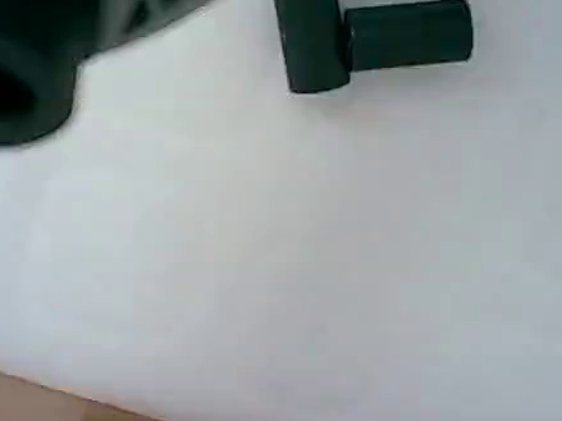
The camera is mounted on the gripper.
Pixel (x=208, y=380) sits 12.2 in from the camera.
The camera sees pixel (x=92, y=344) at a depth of 12.1 in.
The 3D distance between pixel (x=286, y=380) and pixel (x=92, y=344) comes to 4.2 in.
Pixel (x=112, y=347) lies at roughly 12.1 in from the camera.
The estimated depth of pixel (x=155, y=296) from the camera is 12.1 in.
